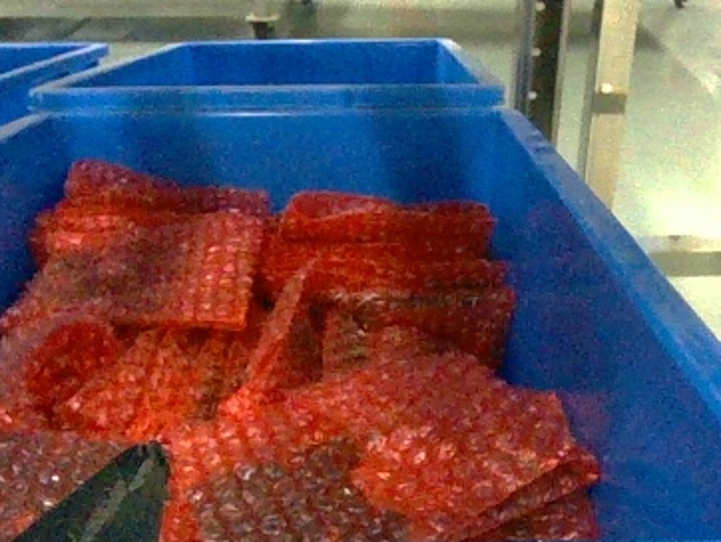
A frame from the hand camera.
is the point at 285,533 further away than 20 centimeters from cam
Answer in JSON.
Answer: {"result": true}
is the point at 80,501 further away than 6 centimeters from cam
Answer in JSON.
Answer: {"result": true}
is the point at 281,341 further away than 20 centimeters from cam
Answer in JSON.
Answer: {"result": true}
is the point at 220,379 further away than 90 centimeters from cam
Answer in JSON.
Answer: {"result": false}
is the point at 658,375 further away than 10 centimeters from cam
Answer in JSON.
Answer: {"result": true}
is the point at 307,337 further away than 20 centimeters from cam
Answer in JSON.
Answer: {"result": true}
